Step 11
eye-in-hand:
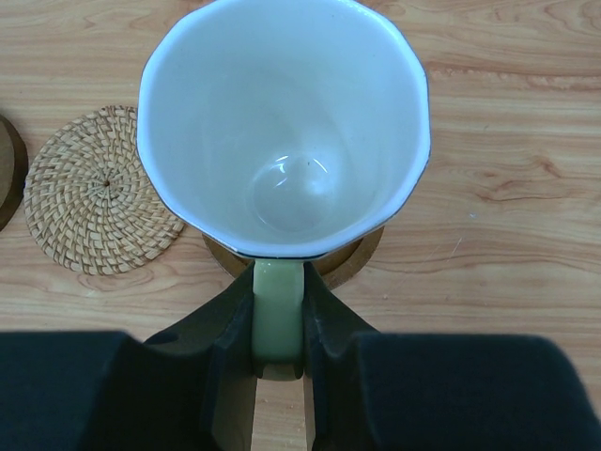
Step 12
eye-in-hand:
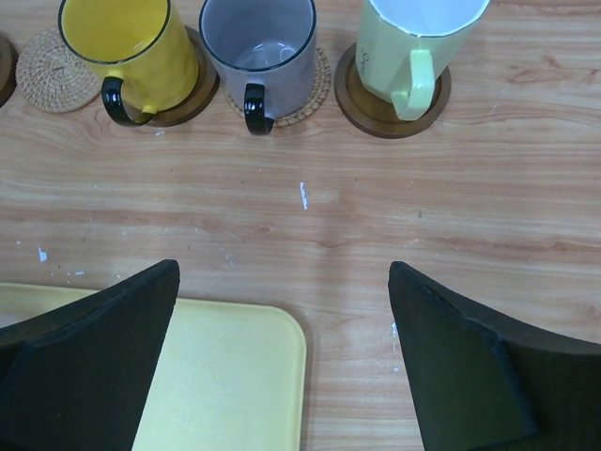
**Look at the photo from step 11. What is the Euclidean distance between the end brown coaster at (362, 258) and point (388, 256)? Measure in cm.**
1.9

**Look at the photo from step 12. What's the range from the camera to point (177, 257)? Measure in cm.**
33.5

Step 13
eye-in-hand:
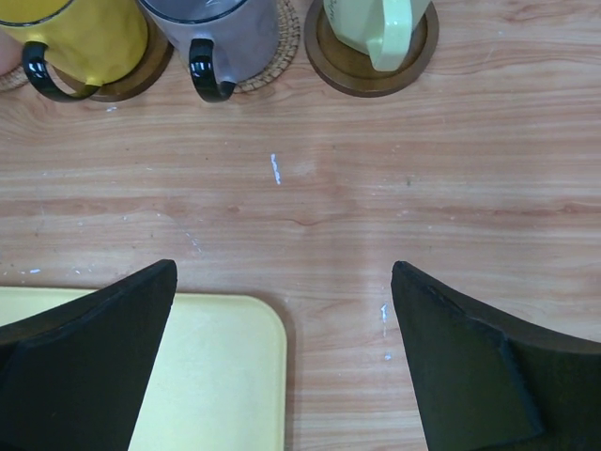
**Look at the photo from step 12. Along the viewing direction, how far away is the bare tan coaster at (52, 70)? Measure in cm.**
37.3

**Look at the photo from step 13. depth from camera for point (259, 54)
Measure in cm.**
27.6

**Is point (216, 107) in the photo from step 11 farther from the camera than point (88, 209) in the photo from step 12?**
No

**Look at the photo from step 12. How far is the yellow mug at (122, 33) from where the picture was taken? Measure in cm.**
32.8

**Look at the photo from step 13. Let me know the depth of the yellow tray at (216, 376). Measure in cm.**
28.0

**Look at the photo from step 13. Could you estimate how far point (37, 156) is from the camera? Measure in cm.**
31.7

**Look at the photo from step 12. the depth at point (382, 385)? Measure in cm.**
30.5

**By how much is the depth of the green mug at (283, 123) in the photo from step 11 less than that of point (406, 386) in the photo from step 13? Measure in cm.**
12.9

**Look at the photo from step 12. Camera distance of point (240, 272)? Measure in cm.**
32.9

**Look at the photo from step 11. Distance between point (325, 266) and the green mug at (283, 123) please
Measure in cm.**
9.0

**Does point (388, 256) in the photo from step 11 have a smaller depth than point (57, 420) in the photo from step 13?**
No

